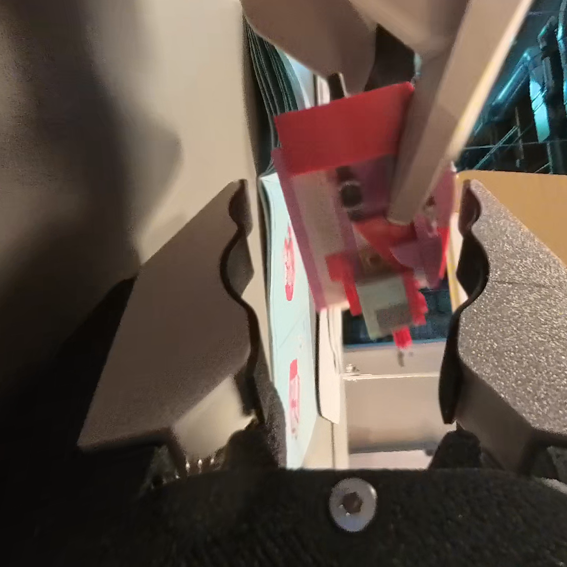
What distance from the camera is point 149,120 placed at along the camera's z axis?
0.126 m

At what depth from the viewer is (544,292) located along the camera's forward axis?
0.259ft

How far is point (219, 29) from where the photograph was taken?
18.0 cm

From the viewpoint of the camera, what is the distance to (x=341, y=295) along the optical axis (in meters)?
0.124

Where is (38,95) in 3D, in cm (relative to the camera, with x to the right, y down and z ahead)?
(-4.8, -3.9, 8.8)

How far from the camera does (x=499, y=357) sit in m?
0.070

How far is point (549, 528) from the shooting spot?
4.8cm

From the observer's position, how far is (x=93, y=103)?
0.103 meters

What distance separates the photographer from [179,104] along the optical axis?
5.66 inches

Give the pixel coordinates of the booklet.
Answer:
[286,285]

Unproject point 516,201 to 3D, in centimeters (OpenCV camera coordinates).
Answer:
(30.1, -10.6, 47.1)
